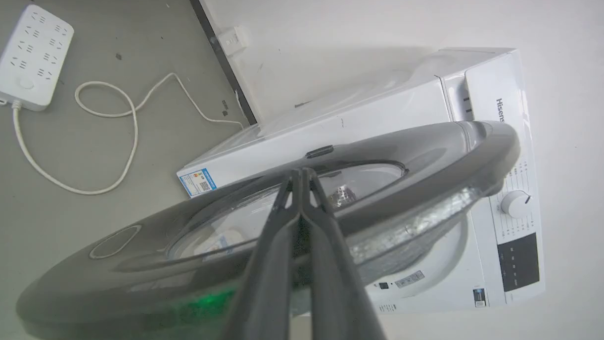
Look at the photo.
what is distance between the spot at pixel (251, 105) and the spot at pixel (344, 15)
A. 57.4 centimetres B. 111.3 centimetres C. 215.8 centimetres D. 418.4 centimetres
A

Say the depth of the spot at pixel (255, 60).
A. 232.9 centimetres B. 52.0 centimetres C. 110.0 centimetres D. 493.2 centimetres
C

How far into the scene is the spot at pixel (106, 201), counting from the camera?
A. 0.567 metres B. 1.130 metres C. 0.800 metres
A

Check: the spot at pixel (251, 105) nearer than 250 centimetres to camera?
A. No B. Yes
B

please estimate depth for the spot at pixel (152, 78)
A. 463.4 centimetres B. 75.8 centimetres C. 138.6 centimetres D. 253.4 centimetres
B

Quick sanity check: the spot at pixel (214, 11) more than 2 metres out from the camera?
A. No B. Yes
A

